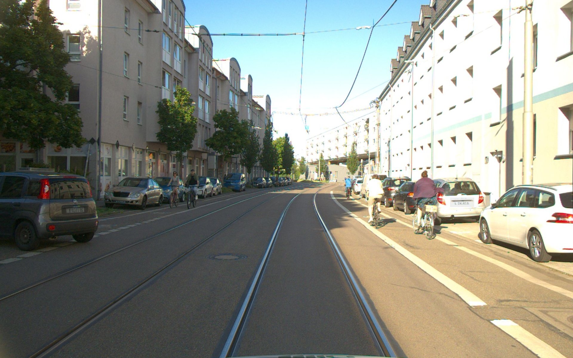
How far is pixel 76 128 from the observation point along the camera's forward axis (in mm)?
21978

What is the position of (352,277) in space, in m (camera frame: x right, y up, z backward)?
(0.96, -1.50, -7.50)

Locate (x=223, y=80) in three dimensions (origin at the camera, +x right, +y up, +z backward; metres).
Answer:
(-8.32, 11.13, -59.00)

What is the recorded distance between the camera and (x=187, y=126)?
33.9 metres

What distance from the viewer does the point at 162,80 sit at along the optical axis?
35076mm

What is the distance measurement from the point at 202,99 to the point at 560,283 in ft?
145

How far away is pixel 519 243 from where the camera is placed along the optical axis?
10.5 metres

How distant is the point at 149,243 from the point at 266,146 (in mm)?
66068

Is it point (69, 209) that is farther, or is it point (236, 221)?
point (236, 221)

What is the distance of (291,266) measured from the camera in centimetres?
832

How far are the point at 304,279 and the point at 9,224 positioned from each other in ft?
20.8

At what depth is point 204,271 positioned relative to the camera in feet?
25.5

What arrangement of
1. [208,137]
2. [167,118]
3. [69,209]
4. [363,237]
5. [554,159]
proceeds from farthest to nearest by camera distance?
[208,137] → [167,118] → [554,159] → [363,237] → [69,209]

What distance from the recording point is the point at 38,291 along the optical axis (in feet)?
20.7

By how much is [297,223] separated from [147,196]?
33.3 feet

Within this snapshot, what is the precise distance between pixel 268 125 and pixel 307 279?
7093 cm

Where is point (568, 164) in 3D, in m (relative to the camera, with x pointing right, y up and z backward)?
(8.65, 0.34, -15.04)

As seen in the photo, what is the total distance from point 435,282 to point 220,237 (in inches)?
241

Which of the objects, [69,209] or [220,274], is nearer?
[220,274]

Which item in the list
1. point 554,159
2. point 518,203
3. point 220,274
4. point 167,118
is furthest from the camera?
point 167,118

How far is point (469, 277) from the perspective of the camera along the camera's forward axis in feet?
25.3

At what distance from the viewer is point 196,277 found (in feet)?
23.7

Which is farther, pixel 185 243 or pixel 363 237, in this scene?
pixel 363 237
